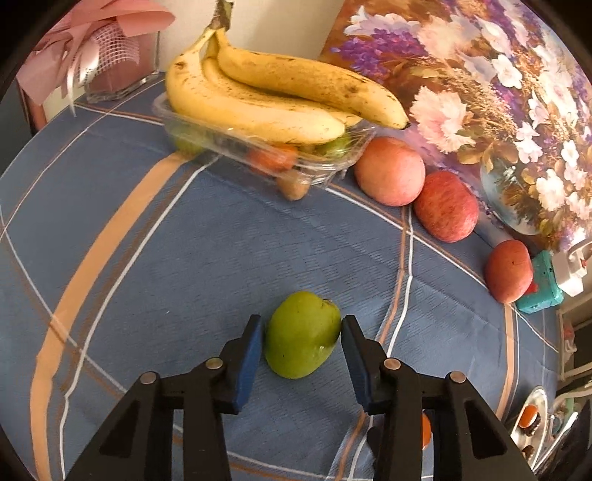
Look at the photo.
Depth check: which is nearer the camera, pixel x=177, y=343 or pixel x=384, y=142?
pixel x=177, y=343
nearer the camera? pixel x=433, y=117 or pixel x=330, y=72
pixel x=330, y=72
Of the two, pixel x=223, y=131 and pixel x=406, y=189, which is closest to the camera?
pixel x=223, y=131
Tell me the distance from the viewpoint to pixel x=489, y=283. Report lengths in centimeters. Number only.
20.7
